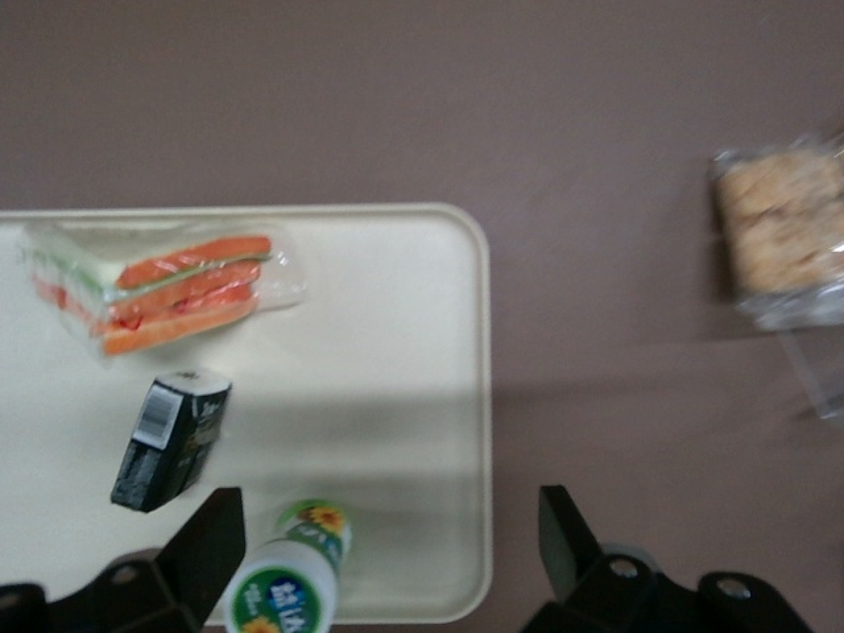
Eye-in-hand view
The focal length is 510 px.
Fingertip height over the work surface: 7 inches.
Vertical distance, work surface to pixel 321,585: 3 inches.
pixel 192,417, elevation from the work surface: 2 inches.
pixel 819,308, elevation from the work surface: 2 inches.
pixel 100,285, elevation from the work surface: 4 inches.
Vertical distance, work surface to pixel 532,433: 0 inches.
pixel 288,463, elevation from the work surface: 0 inches.
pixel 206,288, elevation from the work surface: 2 inches.
